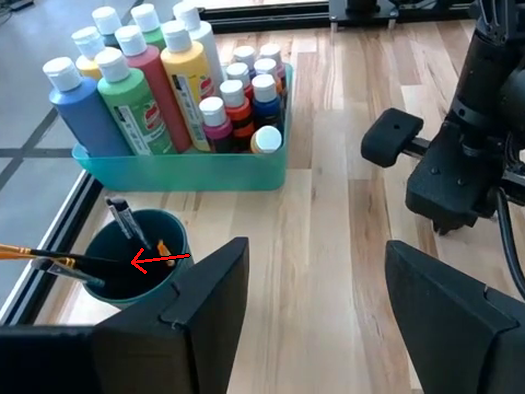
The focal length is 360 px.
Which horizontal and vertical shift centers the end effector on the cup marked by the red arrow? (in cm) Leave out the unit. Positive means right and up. (-14.4, -9.9)
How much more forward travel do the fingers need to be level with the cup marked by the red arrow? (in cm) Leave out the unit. 16.9
